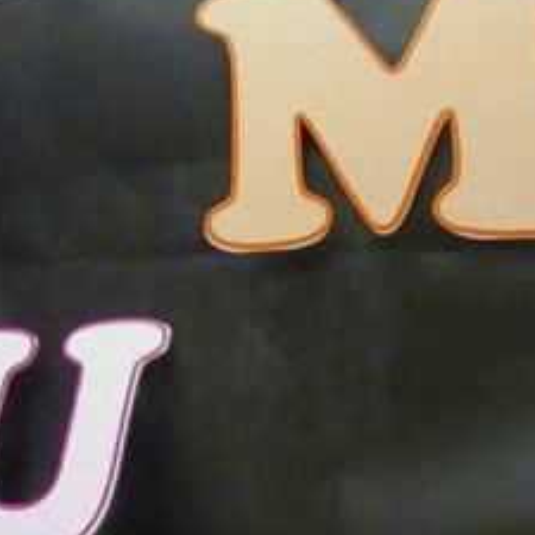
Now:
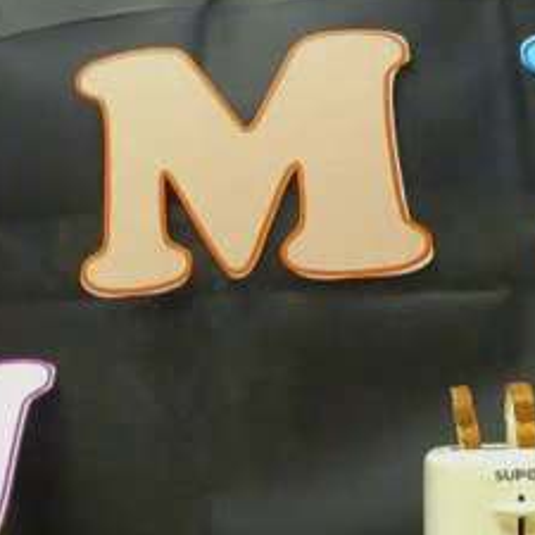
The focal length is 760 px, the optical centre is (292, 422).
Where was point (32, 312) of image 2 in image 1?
[145, 268]
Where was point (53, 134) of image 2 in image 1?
[170, 73]
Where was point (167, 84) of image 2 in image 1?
[301, 19]
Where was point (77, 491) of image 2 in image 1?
[194, 466]
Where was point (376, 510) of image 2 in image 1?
[533, 497]
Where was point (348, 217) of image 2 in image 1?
[507, 171]
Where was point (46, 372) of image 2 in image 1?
[160, 332]
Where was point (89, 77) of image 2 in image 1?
[210, 10]
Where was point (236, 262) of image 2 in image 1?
[382, 217]
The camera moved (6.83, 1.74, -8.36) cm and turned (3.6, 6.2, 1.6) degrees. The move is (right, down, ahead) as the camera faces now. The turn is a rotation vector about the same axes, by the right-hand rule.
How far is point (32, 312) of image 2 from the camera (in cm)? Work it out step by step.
Same point in image 1: (145, 268)
Lens distortion: too large to triangulate
Depth by eye ≈ 91.8 cm
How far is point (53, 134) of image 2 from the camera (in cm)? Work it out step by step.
Same point in image 1: (170, 73)
Lens distortion: too large to triangulate
Depth by eye ≈ 88.9 cm
